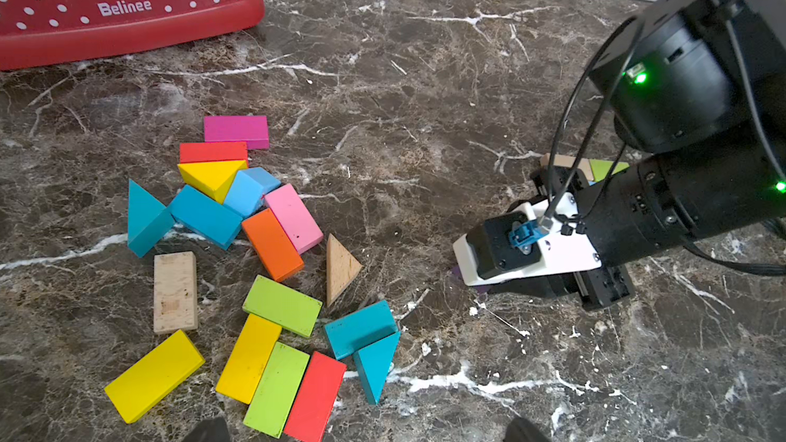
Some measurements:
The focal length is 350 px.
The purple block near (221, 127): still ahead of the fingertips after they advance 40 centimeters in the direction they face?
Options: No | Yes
No
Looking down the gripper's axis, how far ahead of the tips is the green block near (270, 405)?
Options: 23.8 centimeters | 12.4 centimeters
12.4 centimeters
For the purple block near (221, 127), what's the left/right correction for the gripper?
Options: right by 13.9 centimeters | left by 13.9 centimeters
left by 13.9 centimeters
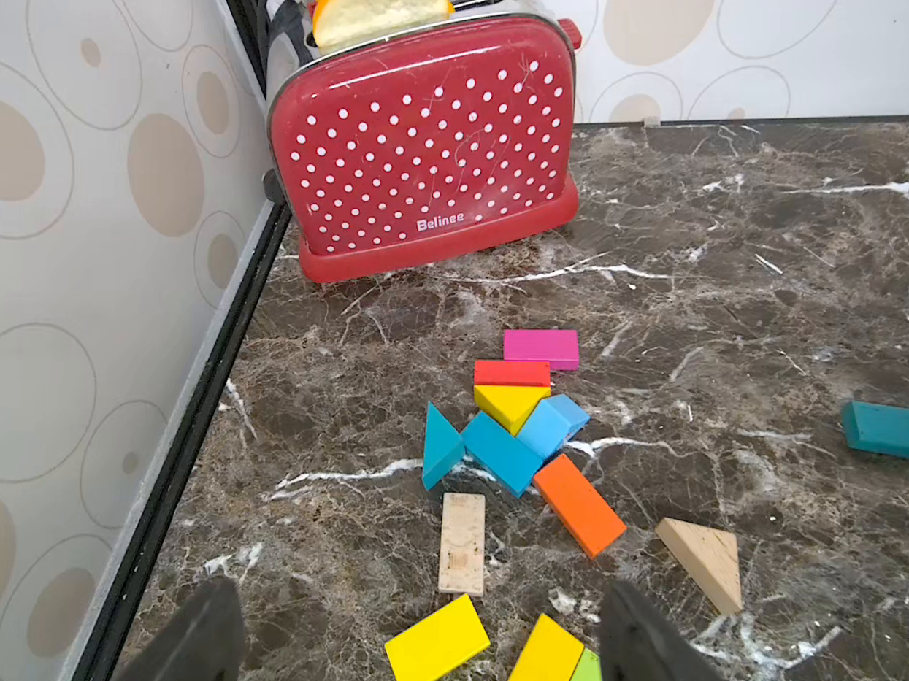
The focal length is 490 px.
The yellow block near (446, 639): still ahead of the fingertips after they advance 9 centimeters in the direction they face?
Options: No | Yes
Yes
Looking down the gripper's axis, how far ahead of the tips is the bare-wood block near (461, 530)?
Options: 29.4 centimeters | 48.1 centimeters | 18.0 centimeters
18.0 centimeters
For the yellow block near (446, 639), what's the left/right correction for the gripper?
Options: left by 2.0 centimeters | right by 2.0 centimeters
right by 2.0 centimeters
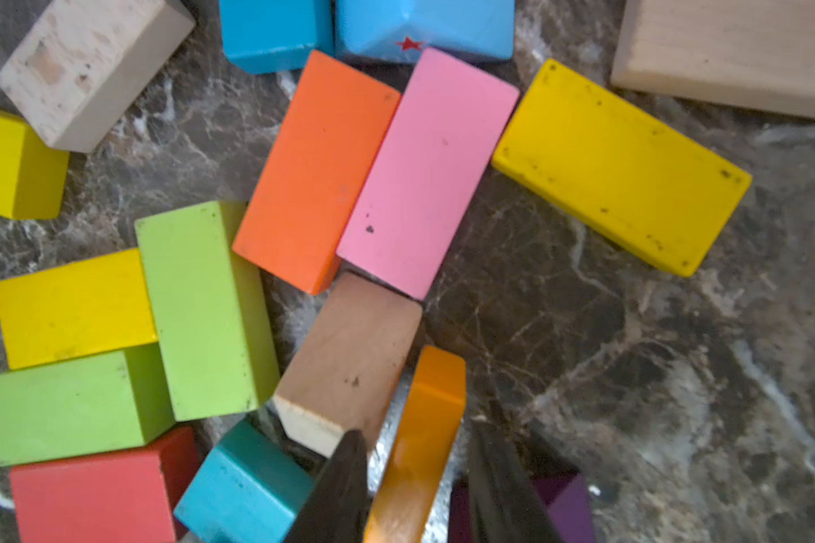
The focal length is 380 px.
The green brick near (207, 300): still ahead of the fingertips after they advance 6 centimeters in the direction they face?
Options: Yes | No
No
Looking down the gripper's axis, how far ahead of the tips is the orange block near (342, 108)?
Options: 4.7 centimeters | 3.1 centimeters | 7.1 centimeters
4.7 centimeters
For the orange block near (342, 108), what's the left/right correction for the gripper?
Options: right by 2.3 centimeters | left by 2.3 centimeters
left by 2.3 centimeters
